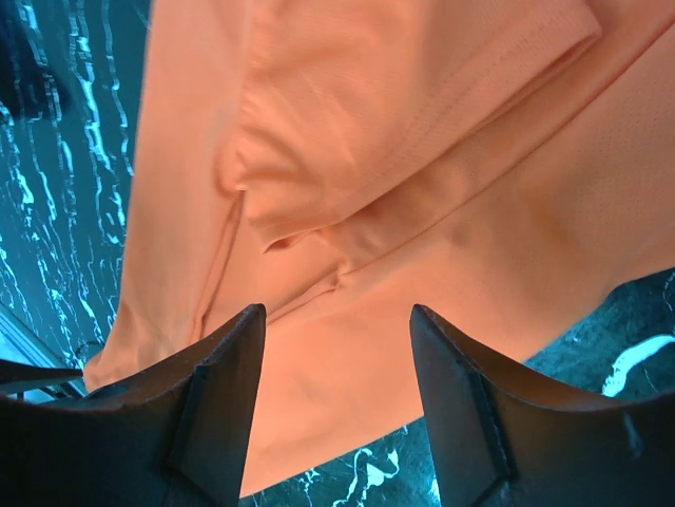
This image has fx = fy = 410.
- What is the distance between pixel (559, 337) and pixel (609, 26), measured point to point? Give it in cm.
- 11.0 cm
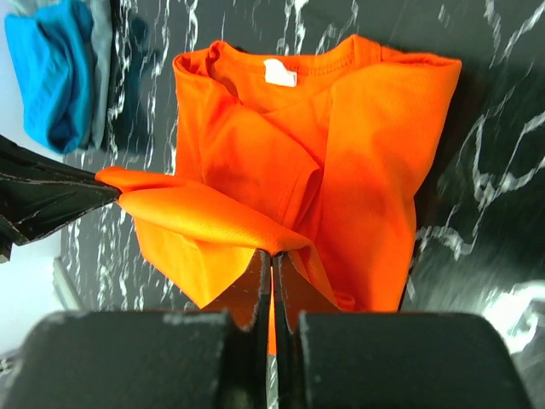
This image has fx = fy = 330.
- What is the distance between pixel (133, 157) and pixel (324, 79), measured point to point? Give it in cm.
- 31.2 cm
